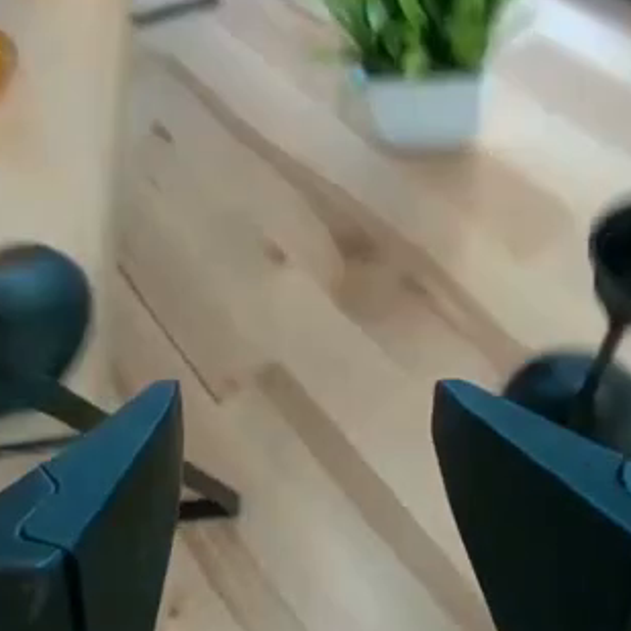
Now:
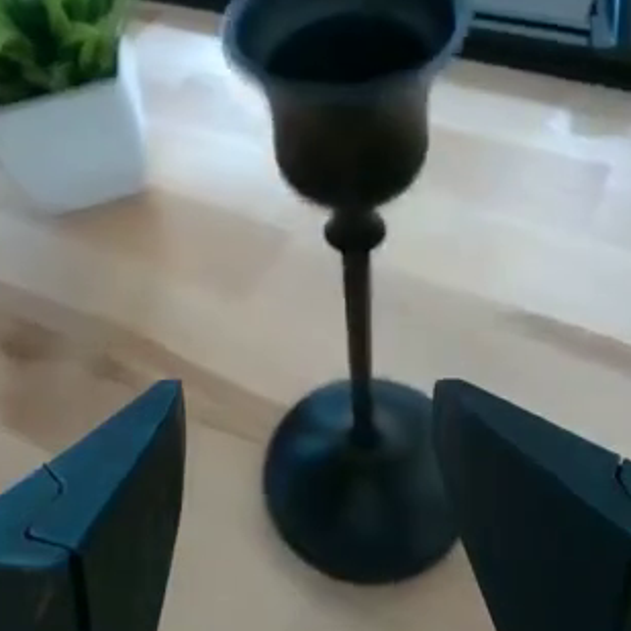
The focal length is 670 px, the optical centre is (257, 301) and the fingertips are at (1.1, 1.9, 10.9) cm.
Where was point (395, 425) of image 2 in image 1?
[611, 398]
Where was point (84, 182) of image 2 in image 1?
[424, 134]
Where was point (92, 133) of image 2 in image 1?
[447, 109]
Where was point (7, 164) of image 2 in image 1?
[372, 108]
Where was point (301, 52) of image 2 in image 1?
[629, 247]
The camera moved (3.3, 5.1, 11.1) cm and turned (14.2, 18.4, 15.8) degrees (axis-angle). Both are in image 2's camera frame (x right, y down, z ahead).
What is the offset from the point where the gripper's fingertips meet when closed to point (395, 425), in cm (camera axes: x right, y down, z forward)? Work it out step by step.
Same point in image 1: (611, 398)
Lens distortion: small
Without the rotation = (611, 398) rotated by (-14.2, -18.4, -15.8) degrees = (414, 487)
Parallax in y = 487 - 425 = 62 px
Pixels from centre = 487 - 301 = 186 px
Depth = (focal length · move down - pixels from centre · move ahead) / parallax = (670 · 5.1 - 186 · 11.1) / 62 = (3417 - 2064.6) / 62 = 1352.4 / 62 = 21.8 cm
Right of the camera = (x - centre x) · depth / focal length = (395 - 257) · 21.8 / 670 = 4.5 cm
Down from the camera = (y - centre y) · depth / focal length = (425 - 301) · 21.8 / 670 = 4.0 cm
From the fingertips = (right, down, depth) - fingertips = (4.5, 4.0, 21.8) - (1.1, 1.9, 10.9) = (3.4, 2.1, 10.9) cm
Between the fingers? no
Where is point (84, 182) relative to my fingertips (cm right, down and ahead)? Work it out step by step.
Same point in image 1: (424, 134)
Lens distortion: small
Without the rotation = (424, 134) rotated by (-14.2, -18.4, -15.8) degrees = (179, 296)
Parallax in y = 296 - 182 = 114 px
Pixels from centre = 296 - 301 = -5 px
Depth = (focal length · move down - pixels from centre · move ahead) / parallax = (670 · 5.1 - (-5) · 11.1) / 114 = (3417 - (-55.5)) / 114 = 3472.5 / 114 = 30.5 cm
Right of the camera = (x - centre x) · depth / focal length = (84 - 257) · 30.5 / 670 = -7.9 cm
Down from the camera = (y - centre y) · depth / focal length = (182 - 301) · 30.5 / 670 = -5.4 cm
From the fingertips = (right, down, depth) - fingertips = (-7.9, -5.4, 30.5) - (1.1, 1.9, 10.9) = (-9.0, -7.3, 19.6) cm
Between the fingers? no
